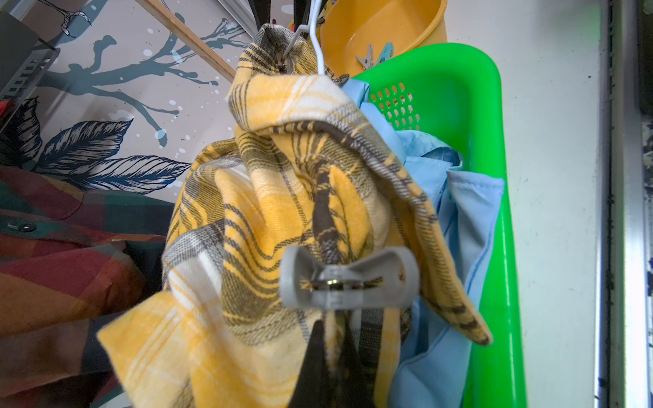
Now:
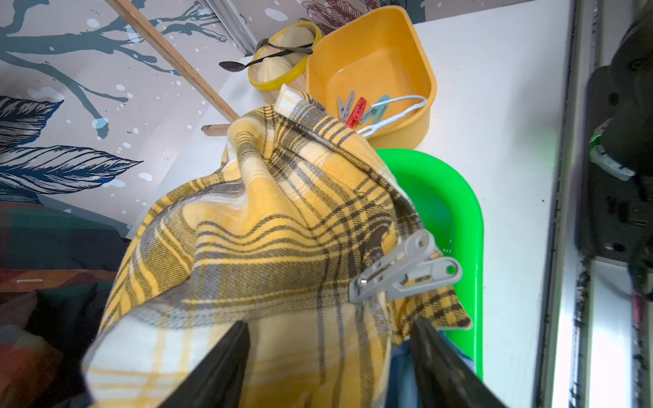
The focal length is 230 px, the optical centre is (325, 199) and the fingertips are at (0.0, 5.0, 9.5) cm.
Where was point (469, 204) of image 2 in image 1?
[485, 71]
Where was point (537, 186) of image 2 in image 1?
[581, 64]
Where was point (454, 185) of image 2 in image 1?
[466, 59]
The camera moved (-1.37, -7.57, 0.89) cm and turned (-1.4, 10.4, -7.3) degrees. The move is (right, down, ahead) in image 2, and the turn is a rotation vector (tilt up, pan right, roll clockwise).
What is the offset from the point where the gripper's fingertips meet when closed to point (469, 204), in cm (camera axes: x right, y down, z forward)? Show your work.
Match in image 1: (485, 71)
Lens distortion: small
With the camera's turn undone = (485, 71) rotated by (1.4, -10.4, 7.3) degrees = (444, 94)
Parallax in y = 94 − 204 = -110 px
Pixels from centre = 94 − 199 = -105 px
Depth = (focal length × move down − pixels from centre × move ahead) ÷ parallax = (230 × (-7.57) − (-105) × 0.89) ÷ (-110) = (-1741.1 − (-93.45)) ÷ (-110) = -1647.65 ÷ (-110) = 15.0 cm
Right of the camera = (x − centre x) × depth ÷ focal length = (469 − 325) × 15.0 ÷ 230 = 9.4 cm
Down from the camera = (y − centre y) × depth ÷ focal length = (204 − 199) × 15.0 ÷ 230 = 0.3 cm
Offset = (right, down, depth) − fingertips = (9.4, 0.3, 15.0) − (0.0, 5.0, 9.5) = (9.4, -4.7, 5.5) cm
Would the fingertips close on that exact spot? no
